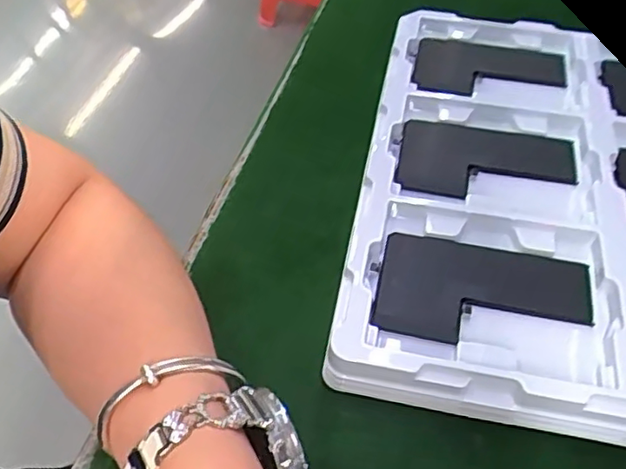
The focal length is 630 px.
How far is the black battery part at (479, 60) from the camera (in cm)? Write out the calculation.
Edges: (415, 61), (566, 82)
Real size ~ 10.7 cm
Size in pixels = sqrt((566 - 415)**2 + (82 - 61)**2) = 152 px
Depth = focal length * real size / size in pixels = 630 * 10.7 / 152 = 44.3 cm
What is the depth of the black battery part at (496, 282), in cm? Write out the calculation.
Edges: (377, 280), (593, 319)
Real size ~ 11.2 cm
Size in pixels = sqrt((593 - 377)**2 + (319 - 280)**2) = 219 px
Depth = focal length * real size / size in pixels = 630 * 11.2 / 219 = 32.2 cm
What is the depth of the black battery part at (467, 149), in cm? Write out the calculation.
Edges: (398, 154), (576, 179)
Real size ~ 11.0 cm
Size in pixels = sqrt((576 - 398)**2 + (179 - 154)**2) = 180 px
Depth = focal length * real size / size in pixels = 630 * 11.0 / 180 = 38.5 cm
